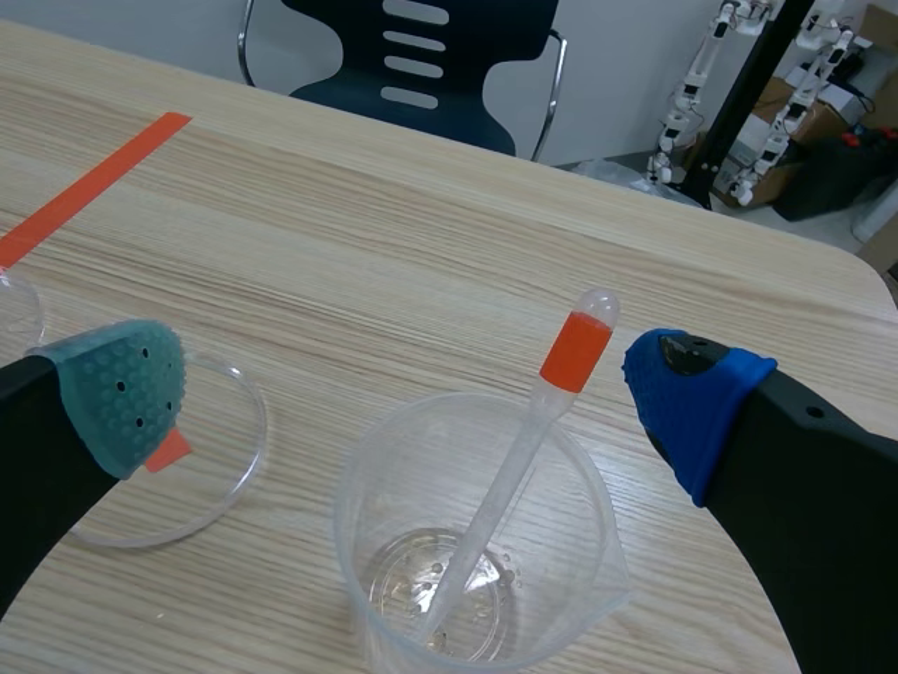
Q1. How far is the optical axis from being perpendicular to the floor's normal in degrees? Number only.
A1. 50

